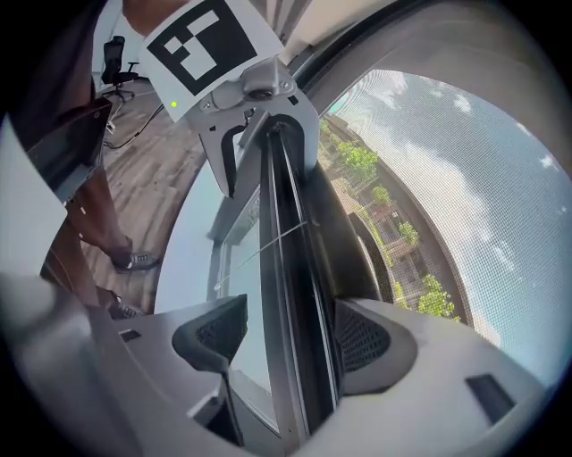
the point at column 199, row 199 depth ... 0.964m
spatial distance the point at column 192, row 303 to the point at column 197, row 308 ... 0.833m
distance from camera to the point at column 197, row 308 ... 0.063m
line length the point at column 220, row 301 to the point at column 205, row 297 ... 0.828m
